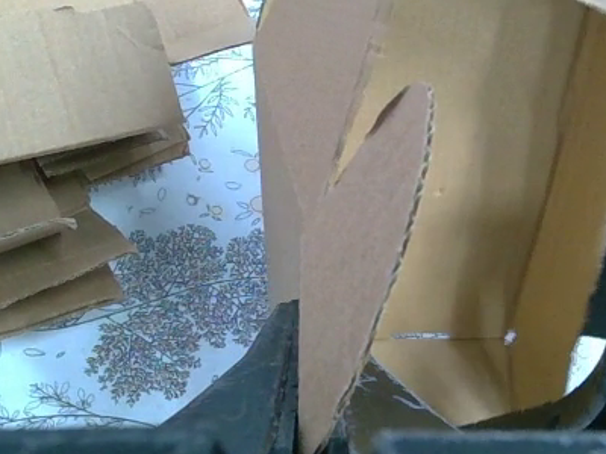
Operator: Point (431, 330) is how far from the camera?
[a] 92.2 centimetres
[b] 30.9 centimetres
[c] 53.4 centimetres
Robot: b
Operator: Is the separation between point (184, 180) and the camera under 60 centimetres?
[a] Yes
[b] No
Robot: a
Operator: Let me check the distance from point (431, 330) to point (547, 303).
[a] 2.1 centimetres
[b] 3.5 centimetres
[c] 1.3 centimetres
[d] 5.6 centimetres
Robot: d
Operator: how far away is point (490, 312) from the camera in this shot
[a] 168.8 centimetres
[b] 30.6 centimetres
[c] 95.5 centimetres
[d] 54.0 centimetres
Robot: b
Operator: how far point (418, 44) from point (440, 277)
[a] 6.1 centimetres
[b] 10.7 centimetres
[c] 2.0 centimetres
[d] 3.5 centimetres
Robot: b
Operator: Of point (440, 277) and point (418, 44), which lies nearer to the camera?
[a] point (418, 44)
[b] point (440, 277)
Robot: a
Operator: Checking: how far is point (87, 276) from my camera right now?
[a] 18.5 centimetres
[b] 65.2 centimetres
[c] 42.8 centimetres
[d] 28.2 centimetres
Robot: d
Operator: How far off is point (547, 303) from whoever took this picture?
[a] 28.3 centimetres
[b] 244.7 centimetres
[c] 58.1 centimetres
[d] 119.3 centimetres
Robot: a
